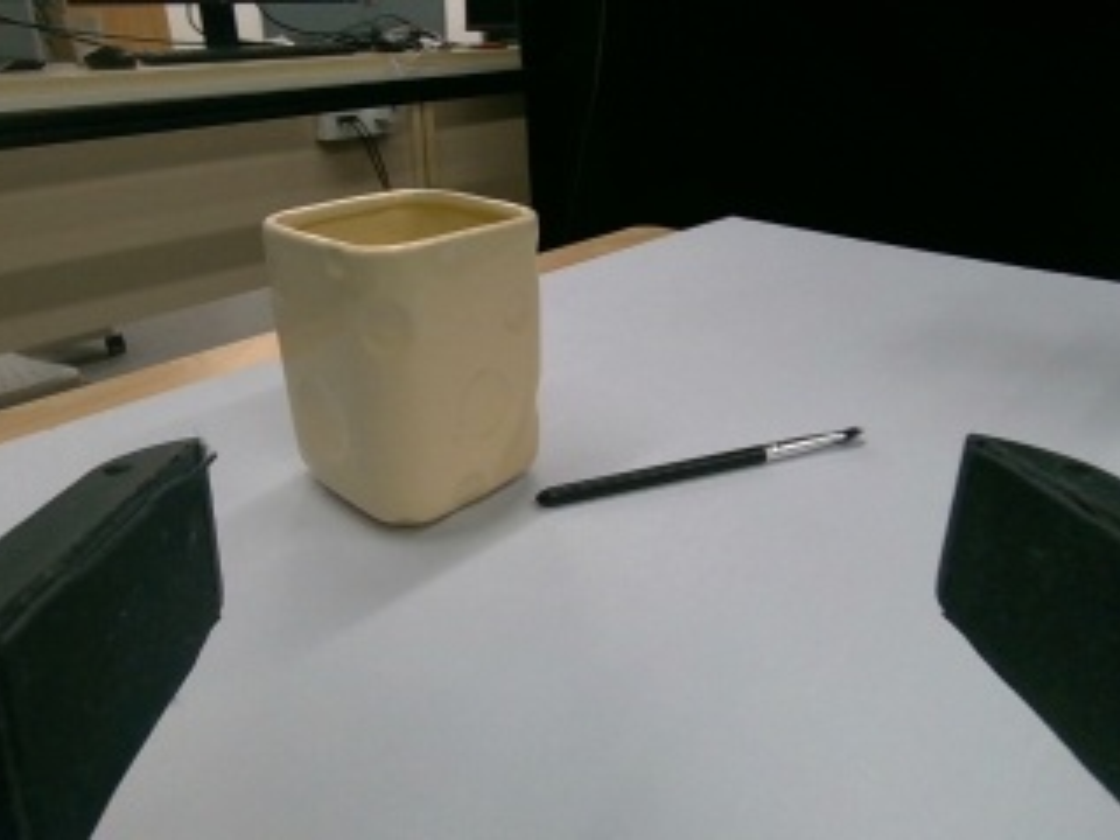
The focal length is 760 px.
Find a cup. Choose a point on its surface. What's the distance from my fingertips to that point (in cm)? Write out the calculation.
Where the fingertips would meet: at (559, 470), depth: about 11.4 cm
Cup: at (407, 351), depth: about 24.9 cm
Ahead = object depth - fingertip depth = 24.9 - 11.4 = 13.5 cm
Right of the fingertips: about -3.8 cm
Down from the fingertips: about -3.0 cm
Distance = sqrt(ahead^2 + right^2 + down^2) = sqrt(13.5^2 + (-3.8)^2 + (-3.0)^2) = 14.3 cm
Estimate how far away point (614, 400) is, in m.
0.384
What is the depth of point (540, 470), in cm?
32.7
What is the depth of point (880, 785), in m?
0.187
